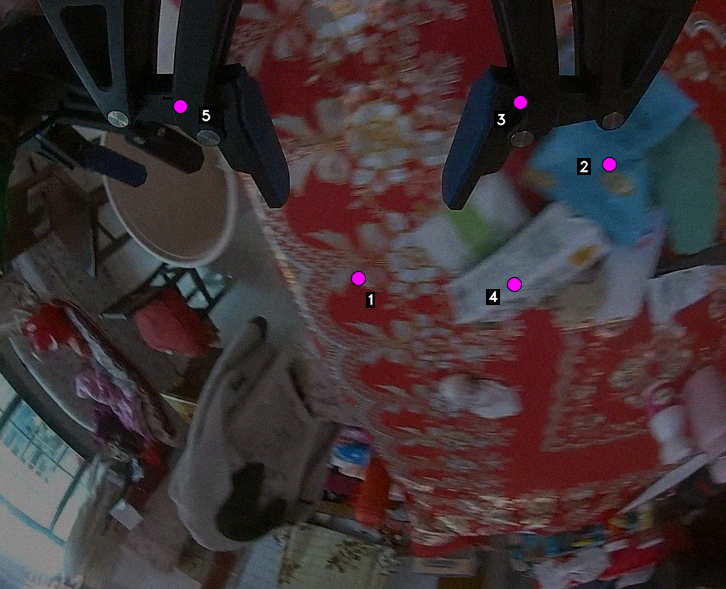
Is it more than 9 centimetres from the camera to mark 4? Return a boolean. true
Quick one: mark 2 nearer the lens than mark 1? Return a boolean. true
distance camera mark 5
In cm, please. 6.0 centimetres
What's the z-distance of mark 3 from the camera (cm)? 6.2 centimetres
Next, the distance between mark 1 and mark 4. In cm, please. 13.9 centimetres
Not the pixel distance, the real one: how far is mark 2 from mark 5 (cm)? 18.5 centimetres
